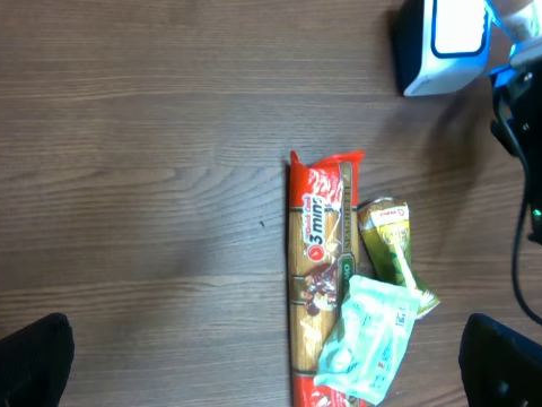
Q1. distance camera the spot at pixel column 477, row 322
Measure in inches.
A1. It's about 3.5in away.

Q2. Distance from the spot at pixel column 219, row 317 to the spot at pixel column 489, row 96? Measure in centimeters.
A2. About 46.5cm.

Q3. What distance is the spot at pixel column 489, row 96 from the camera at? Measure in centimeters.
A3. Somewhere near 51.4cm.

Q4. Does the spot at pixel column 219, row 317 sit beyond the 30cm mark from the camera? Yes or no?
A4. yes

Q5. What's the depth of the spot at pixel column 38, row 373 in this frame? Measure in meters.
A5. It's about 0.077m away.

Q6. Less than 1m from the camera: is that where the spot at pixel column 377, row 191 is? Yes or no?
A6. yes

